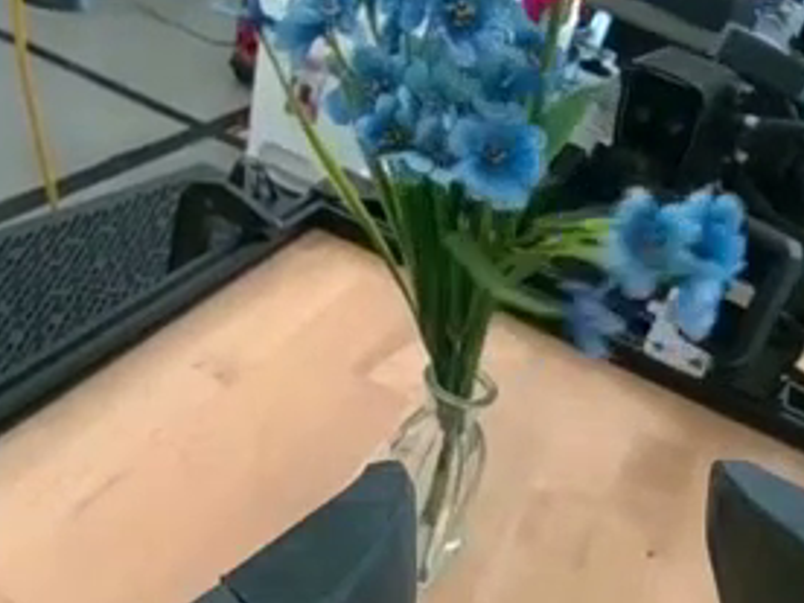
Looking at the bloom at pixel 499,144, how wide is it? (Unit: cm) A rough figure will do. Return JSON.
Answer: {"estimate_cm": 3}
